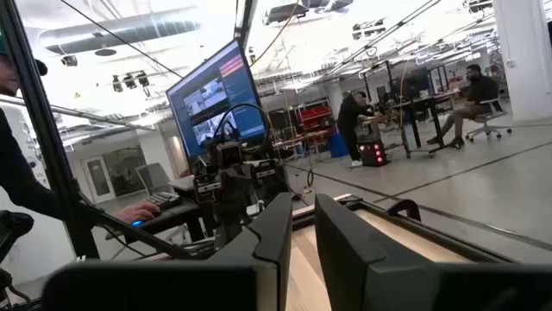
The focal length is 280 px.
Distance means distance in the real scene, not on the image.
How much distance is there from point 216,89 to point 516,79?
5.691m

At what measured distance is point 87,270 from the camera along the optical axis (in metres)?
0.035

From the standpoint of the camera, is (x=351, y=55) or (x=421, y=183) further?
(x=351, y=55)

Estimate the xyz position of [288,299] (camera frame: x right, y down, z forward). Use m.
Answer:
(0.020, 0.244, 0.474)

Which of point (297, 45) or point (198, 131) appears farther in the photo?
point (297, 45)

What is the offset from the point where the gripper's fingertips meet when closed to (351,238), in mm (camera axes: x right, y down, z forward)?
(8, 2, -41)

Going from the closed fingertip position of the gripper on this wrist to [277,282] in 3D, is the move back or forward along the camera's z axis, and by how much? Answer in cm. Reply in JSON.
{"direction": "back", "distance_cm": 5.1}

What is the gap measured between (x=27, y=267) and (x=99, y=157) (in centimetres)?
204.6

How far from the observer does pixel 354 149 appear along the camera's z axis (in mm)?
5430

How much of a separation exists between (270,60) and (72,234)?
5049mm

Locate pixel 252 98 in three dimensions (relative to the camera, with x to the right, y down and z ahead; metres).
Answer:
(-0.102, -0.241, 1.171)

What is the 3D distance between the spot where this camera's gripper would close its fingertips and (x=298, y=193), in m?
4.534

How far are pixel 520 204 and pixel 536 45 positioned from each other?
146.70 inches

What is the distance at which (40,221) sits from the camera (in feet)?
12.005

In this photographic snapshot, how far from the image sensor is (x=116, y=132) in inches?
197.65

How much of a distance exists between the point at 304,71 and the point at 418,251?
5223 millimetres

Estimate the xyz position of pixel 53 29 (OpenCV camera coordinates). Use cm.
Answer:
(-259.2, -147.1, 321.5)

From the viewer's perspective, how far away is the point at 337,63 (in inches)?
213.90

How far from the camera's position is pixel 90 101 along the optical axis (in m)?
4.794

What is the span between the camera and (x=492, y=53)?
501.7 cm

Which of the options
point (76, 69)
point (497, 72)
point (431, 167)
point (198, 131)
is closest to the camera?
point (198, 131)

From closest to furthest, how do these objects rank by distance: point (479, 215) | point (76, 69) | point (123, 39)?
point (479, 215)
point (123, 39)
point (76, 69)

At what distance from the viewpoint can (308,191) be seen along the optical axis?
4528 mm

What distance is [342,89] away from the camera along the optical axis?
5560mm

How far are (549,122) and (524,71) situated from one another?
940mm

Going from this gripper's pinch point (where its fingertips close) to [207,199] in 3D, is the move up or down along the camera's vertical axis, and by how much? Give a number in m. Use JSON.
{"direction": "down", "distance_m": 0.070}

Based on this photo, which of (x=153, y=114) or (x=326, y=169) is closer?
(x=153, y=114)
